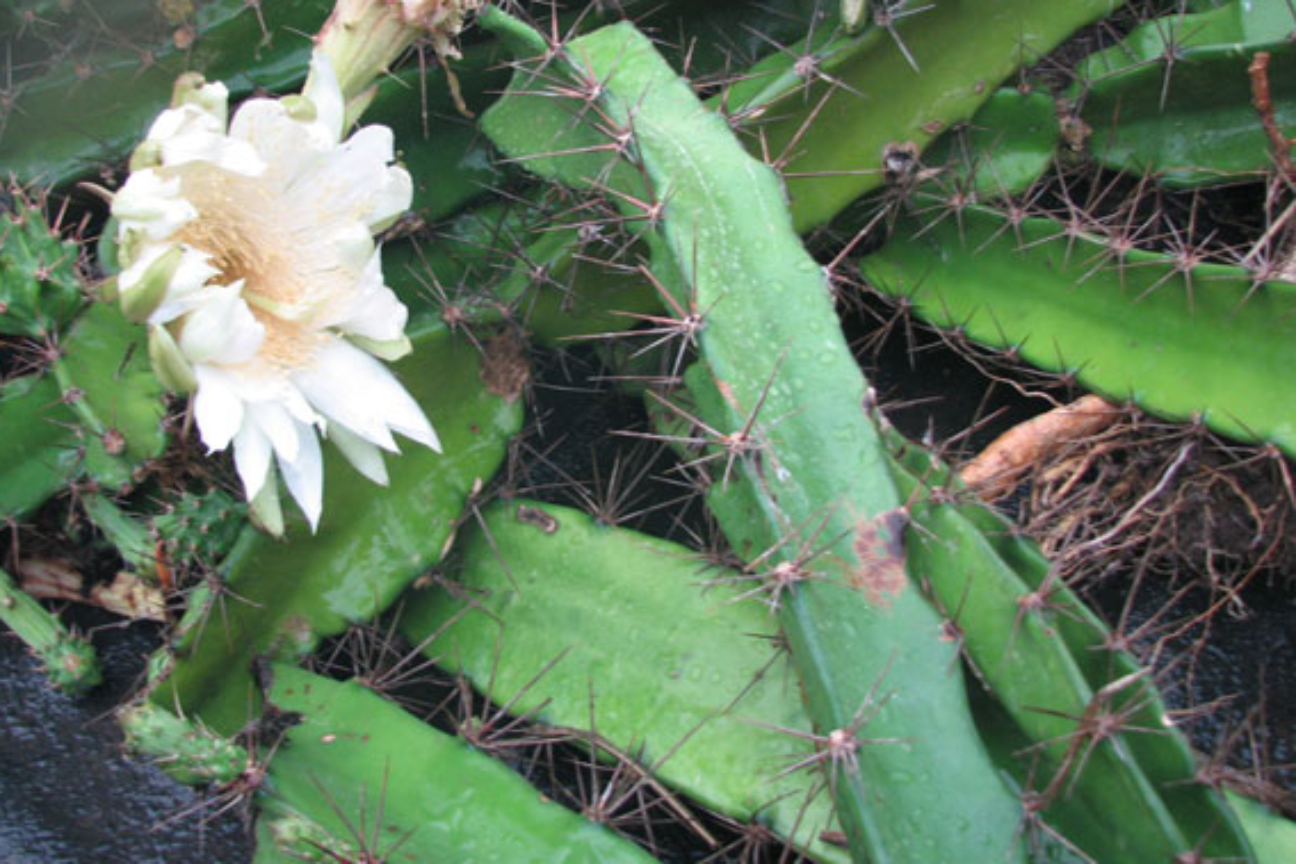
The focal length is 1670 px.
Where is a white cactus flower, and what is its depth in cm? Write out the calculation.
Position in the image: (272, 279)
Edges: (222, 87), (313, 525)
Size in the image = sqrt((313 - 222)^2 + (525 - 87)^2) = 447 px
Physical size ≈ 11.5 cm
Depth = focal length * physical size / size in the image = 1670 * 11.5 / 447 = 43.0 cm
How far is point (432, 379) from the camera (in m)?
0.49
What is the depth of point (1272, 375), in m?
0.46
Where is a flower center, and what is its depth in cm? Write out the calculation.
Position in the image: (252, 254)
Edges: (204, 162), (306, 361)
Size in the image = sqrt((306 - 204)^2 + (361 - 162)^2) = 224 px
Physical size ≈ 5.8 cm
Depth = focal length * physical size / size in the image = 1670 * 5.8 / 224 = 43.2 cm
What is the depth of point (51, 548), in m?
0.53
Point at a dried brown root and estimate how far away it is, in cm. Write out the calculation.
Position in the image: (1034, 445)
Edges: (966, 484), (1107, 402)
Size in the image = sqrt((1107 - 966)^2 + (484 - 402)^2) = 163 px
Physical size ≈ 5.0 cm
Depth = focal length * physical size / size in the image = 1670 * 5.0 / 163 = 51.2 cm
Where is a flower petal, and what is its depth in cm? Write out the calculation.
Position in the image: (363, 397)
Edges: (313, 363), (436, 445)
Size in the image = sqrt((436 - 313)^2 + (445 - 363)^2) = 148 px
Physical size ≈ 3.8 cm
Depth = focal length * physical size / size in the image = 1670 * 3.8 / 148 = 42.9 cm
